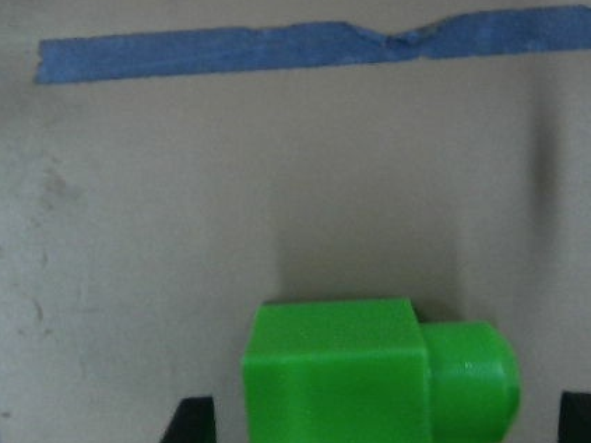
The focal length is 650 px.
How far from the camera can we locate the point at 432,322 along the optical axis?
0.162 m

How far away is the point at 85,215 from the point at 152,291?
25mm

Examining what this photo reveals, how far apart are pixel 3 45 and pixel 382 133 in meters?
0.091

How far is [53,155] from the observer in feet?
0.520

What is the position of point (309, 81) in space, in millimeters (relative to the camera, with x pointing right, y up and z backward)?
(3, 33, -151)

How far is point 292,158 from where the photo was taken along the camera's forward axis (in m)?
0.155

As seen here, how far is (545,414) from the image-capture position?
0.544ft

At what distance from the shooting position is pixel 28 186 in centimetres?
16.1

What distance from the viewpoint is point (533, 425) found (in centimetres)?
16.7

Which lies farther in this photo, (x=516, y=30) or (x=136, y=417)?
(x=136, y=417)

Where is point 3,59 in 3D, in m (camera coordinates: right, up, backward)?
(-0.068, 0.038, -0.154)

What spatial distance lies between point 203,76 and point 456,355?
8.5 cm

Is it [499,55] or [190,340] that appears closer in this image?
[499,55]

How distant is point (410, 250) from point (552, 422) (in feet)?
0.194

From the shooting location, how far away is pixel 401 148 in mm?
153

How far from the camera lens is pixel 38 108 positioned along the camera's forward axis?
0.156 meters

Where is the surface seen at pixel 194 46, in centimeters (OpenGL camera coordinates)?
(-2.3, 4.1, -15.0)

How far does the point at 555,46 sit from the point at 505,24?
0.013m

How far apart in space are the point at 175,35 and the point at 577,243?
0.108 m

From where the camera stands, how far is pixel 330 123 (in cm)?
15.3

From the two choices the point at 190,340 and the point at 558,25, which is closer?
the point at 558,25
